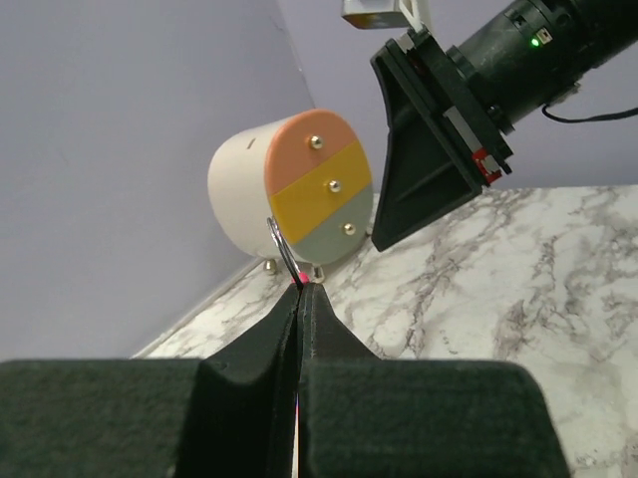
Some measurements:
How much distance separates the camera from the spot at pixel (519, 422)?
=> Maybe 1.2 inches.
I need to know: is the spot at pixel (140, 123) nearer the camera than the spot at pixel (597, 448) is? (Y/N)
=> N
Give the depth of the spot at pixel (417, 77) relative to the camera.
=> Depth: 8.4 inches.
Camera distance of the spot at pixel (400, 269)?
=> I'd say 23.6 inches.
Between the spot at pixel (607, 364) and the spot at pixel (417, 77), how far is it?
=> 12.6 inches or so.
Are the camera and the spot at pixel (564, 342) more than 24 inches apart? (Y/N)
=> N
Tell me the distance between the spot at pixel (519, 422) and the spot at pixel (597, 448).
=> Close to 14.1 inches.
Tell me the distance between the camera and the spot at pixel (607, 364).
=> Depth: 13.8 inches.
